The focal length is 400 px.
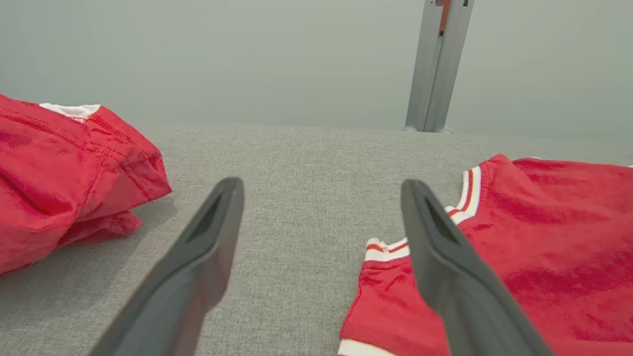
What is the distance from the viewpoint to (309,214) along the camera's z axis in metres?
0.300

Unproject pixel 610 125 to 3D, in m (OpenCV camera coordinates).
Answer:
(0.560, -0.100, 0.746)

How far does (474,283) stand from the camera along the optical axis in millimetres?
75

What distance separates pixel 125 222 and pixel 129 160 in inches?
1.74

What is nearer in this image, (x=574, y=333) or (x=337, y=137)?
(x=574, y=333)

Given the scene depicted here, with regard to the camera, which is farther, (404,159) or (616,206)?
(404,159)

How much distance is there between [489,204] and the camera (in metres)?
0.308

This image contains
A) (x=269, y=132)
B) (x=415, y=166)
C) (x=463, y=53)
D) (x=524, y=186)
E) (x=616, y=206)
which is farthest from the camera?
(x=463, y=53)

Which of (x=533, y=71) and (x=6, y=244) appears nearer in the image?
(x=6, y=244)

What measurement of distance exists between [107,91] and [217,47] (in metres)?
0.242

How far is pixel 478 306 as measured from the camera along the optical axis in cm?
7.1

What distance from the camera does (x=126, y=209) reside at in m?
0.259

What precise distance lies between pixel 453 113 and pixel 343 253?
0.560m

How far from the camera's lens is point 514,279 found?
23.6 cm

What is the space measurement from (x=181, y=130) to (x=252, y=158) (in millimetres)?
115

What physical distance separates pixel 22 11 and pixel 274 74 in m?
0.463

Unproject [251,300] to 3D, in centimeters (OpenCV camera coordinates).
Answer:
(-3.9, 7.3, 23.4)

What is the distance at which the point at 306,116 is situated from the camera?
756mm

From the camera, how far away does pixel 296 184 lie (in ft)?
1.104

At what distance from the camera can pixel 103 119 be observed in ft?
0.897

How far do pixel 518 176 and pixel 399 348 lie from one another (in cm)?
19.3

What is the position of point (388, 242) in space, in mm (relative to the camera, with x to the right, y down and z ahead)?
(50, 45, 278)

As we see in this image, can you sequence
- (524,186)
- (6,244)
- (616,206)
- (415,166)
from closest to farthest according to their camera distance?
1. (6,244)
2. (616,206)
3. (524,186)
4. (415,166)
